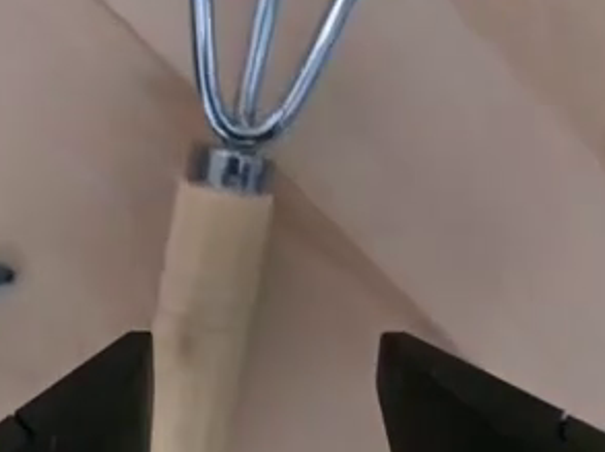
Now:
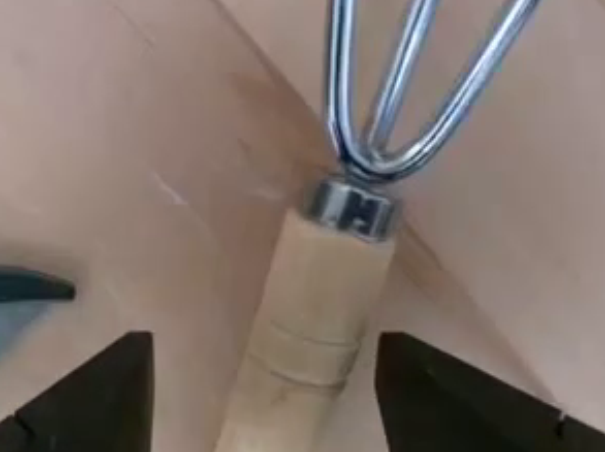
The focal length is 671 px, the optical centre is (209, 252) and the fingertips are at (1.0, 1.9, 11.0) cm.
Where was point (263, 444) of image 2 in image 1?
[177, 390]
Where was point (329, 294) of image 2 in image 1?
[221, 246]
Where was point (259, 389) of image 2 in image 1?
[169, 339]
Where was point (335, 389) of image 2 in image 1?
[233, 332]
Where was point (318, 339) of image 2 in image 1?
[213, 287]
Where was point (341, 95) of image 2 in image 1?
[211, 73]
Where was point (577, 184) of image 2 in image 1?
[433, 139]
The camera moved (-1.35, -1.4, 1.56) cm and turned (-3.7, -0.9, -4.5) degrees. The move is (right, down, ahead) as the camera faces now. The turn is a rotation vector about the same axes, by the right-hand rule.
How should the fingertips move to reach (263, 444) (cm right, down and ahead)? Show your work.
Same point in image 1: (177, 390)
Lens distortion: small
With the camera's turn undone = (177, 390) rotated by (3.7, 0.9, 4.5) degrees = (179, 343)
Disparity in y = 343 - 444 = -101 px
Pixels from centre = 343 - 252 = 91 px
Depth = (focal length × move down - pixels from centre × move ahead) / disparity = (671 × (-1.4) - 91 × 1.56) / (-101) = (-939.4 - 141.96) / (-101) = -1081.36 / (-101) = 10.7 cm
Right of the camera = (x - centre x) × depth / focal length = (263 - 209) × 10.7 / 671 = 0.9 cm
Down from the camera = (y - centre y) × depth / focal length = (444 - 252) × 10.7 / 671 = 3.1 cm
Offset = (right, down, depth) - fingertips = (0.9, 3.1, 10.7) - (1.0, 1.9, 11.0) = (-0.1, 1.2, -0.3) cm
Is that point where the fingertips would close? maybe
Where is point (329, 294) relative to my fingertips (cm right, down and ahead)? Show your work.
Same point in image 1: (221, 246)
Lens distortion: small
With the camera's turn undone = (221, 246) rotated by (3.7, 0.9, 4.5) degrees = (234, 204)
Disparity in x = 234 - 329 = -95 px
Pixels from centre = 234 - 209 = 25 px
Depth = (focal length × move right - pixels from centre × move ahead) / disparity = (671 × (-1.35) - 25 × 1.56) / (-95) = (-905.85 - 39) / (-95) = -944.85 / (-95) = 9.9 cm
Right of the camera = (x - centre x) × depth / focal length = (329 - 209) × 9.9 / 671 = 1.8 cm
Down from the camera = (y - centre y) × depth / focal length = (294 - 252) × 9.9 / 671 = 0.6 cm
Offset = (right, down, depth) - fingertips = (1.8, 0.6, 9.9) - (1.0, 1.9, 11.0) = (0.8, -1.3, -1.1) cm
Is that point where the fingertips would close? maybe
